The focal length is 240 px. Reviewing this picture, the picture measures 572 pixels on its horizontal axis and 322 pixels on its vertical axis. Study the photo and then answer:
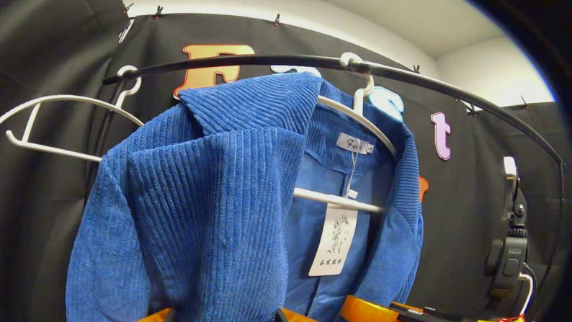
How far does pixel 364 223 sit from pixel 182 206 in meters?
0.208

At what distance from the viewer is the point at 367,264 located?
0.720ft

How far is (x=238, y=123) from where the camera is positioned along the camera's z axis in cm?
11.7

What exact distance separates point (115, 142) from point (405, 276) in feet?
3.065

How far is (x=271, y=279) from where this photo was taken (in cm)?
10.9

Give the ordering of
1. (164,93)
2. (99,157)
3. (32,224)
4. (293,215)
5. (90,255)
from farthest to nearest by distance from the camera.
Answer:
(164,93)
(32,224)
(99,157)
(293,215)
(90,255)

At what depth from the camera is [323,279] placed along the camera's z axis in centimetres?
21.2

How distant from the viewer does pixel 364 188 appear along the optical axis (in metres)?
0.246

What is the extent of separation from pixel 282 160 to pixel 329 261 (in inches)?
5.89

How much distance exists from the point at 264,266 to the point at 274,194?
43 mm

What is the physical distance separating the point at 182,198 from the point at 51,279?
31.14 inches

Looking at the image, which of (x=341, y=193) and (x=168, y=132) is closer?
(x=168, y=132)

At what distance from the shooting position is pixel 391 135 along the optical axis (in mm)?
263

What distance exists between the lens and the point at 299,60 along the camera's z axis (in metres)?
0.260

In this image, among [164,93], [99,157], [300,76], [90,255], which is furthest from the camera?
[164,93]

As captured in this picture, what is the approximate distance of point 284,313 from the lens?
11.2cm

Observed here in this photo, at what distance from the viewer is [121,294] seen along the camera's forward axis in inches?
2.96

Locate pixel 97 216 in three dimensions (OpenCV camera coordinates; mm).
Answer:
(-90, 27, 81)

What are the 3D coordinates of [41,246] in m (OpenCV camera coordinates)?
(-0.695, 0.246, 0.331)

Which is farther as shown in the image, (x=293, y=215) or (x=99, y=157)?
(x=99, y=157)

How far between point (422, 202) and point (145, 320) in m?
1.086

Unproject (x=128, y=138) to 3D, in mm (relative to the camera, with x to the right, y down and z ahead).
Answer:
(-81, -17, 101)

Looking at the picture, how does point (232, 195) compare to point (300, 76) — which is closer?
point (232, 195)
